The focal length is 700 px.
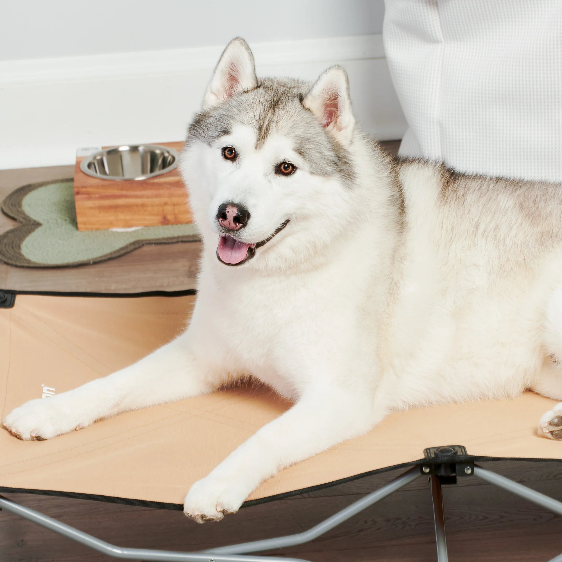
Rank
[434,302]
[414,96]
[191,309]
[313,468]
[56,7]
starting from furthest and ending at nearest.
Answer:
1. [56,7]
2. [414,96]
3. [191,309]
4. [434,302]
5. [313,468]

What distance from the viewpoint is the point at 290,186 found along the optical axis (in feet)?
4.81

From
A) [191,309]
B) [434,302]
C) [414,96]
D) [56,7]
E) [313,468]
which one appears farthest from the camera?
[56,7]

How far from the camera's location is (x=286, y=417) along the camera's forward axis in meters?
1.49

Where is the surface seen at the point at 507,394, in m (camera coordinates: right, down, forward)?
(0.57, 0.29, 1.77)

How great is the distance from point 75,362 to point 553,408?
124 cm

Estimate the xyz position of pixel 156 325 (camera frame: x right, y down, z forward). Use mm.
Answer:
(-389, 139, 2188)

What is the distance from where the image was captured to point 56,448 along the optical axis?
1557 millimetres

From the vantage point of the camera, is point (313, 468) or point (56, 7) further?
point (56, 7)

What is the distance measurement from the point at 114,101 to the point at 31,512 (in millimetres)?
3143

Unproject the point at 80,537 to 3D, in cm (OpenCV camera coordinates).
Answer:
(-39, 50, 136)

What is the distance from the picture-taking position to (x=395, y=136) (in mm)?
4336

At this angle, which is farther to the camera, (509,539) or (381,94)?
(381,94)

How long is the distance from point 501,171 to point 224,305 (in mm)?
1655

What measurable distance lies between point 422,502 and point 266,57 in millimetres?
2916

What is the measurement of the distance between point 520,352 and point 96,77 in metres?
3.13

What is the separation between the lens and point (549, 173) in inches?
109

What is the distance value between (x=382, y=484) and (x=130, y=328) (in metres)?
0.88

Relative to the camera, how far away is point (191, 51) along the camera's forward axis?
403cm

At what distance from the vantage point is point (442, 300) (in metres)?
1.72

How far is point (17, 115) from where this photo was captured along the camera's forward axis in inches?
160

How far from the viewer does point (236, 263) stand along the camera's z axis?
149 cm

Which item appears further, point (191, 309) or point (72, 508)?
point (191, 309)
